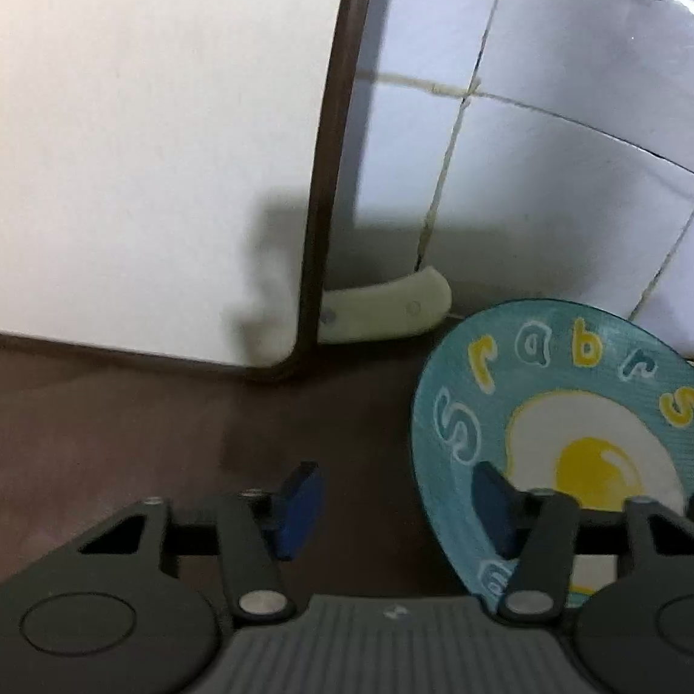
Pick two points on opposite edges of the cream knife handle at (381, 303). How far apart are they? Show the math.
True size ≈ 2.6 cm
Edges: (377, 284), (390, 339)
Size in the image = √((390 − 377)² + (339 − 284)²) = 57 px
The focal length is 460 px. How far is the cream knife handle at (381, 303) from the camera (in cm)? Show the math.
Depth = focal length × true size ÷ size in the image = 460 × 2.6 ÷ 57 = 21.0 cm
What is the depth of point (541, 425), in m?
0.211
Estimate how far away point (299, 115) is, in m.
0.128
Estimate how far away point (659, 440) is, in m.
0.219
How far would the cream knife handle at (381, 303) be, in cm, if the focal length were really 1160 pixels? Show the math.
Depth = focal length × true size ÷ size in the image = 1160 × 2.6 ÷ 57 = 52.9 cm
